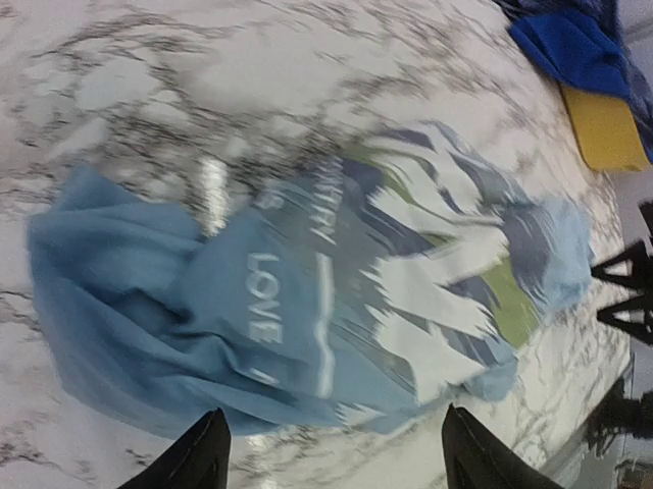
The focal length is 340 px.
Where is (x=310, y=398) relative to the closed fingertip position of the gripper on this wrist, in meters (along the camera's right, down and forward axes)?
(-0.013, 0.025, 0.077)

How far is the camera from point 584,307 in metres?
0.418

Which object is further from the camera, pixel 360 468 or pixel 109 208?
pixel 360 468

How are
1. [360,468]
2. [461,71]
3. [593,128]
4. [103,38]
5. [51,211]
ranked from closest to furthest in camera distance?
[51,211], [103,38], [360,468], [461,71], [593,128]

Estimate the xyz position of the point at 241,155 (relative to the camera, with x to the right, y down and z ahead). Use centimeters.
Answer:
(-6.0, -6.3, 21.4)

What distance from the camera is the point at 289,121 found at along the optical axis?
23.2 centimetres

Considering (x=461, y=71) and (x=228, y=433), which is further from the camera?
(x=461, y=71)

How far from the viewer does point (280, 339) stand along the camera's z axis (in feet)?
0.539

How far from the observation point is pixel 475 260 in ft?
0.660

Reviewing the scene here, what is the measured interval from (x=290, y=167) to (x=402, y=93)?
0.453 feet

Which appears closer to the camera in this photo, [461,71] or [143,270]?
[143,270]

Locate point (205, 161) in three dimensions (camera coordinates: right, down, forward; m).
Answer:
(-0.080, -0.057, 0.202)

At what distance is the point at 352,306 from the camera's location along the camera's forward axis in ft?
0.573

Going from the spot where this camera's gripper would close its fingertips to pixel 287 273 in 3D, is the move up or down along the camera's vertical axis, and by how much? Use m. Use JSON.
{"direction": "up", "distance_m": 0.042}

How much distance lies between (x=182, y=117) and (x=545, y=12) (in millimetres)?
603

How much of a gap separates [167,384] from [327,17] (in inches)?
12.13

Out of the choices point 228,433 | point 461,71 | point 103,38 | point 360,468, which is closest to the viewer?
point 228,433

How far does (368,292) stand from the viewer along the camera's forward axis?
178 millimetres

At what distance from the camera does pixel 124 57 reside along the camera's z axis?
18.0cm

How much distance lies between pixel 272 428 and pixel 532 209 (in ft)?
0.788

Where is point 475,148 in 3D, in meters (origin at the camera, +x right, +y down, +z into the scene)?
(0.147, -0.106, 0.324)

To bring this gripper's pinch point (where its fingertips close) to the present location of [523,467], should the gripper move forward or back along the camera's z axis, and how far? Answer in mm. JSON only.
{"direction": "back", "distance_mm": 36}

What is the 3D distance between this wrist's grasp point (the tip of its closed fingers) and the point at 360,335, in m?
0.083

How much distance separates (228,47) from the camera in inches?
8.46

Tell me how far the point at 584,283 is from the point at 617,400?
0.442 m

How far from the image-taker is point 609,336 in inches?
18.68

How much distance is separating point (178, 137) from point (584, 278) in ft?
1.172
